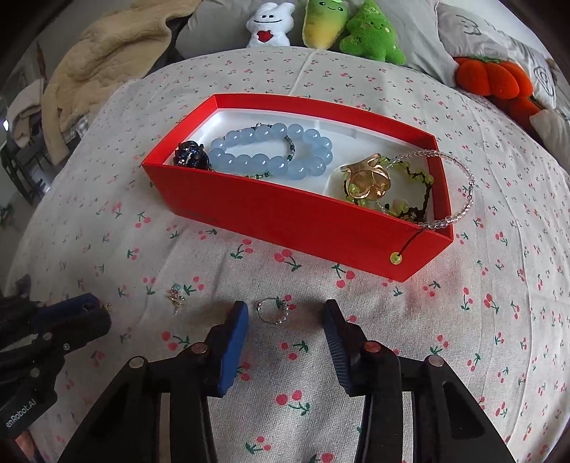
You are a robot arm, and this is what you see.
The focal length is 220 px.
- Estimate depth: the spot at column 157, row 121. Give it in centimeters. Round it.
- 24 cm
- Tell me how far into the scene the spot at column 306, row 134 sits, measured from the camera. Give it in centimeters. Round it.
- 14 cm
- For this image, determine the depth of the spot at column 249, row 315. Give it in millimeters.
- 118 mm
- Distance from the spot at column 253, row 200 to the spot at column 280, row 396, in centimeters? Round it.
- 10 cm
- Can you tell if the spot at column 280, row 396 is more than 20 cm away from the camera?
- No
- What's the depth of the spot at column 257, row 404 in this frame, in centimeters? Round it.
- 9 cm
